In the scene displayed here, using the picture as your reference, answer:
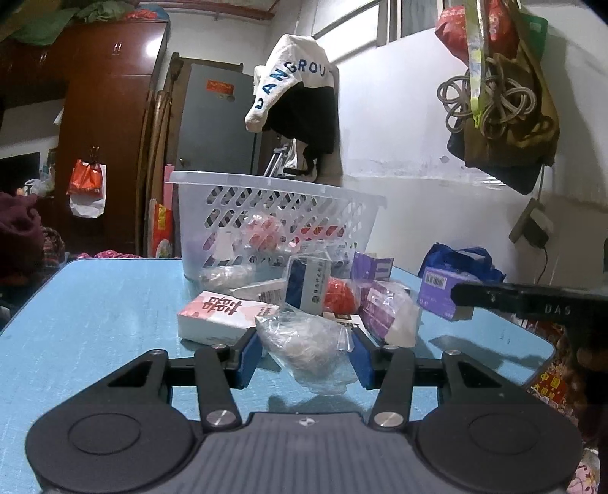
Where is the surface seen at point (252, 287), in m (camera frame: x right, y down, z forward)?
(-0.048, 0.016, 0.261)

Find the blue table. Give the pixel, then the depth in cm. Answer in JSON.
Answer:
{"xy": [95, 304], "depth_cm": 22.6}

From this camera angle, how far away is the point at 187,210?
297 mm

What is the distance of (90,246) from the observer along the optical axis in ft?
6.057

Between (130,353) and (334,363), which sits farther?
(130,353)

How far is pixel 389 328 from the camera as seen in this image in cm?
22.7

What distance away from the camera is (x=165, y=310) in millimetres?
248

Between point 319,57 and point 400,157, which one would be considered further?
point 319,57

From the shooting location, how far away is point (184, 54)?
82.44 inches

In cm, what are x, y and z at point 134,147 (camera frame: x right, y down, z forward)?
(-136.0, -98.4, 182.2)

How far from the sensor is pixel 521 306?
14.7 centimetres

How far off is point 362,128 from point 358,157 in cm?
14.3

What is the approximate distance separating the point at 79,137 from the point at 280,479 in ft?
8.529

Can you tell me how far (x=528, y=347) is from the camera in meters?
0.252

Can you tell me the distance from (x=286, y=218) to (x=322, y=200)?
4.9cm

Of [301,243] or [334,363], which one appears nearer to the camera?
[334,363]

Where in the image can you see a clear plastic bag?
[304, 348]

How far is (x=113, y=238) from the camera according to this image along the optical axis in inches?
76.22

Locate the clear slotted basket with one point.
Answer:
[274,216]

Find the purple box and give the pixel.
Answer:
(442, 294)

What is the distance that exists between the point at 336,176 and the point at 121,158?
172.5cm
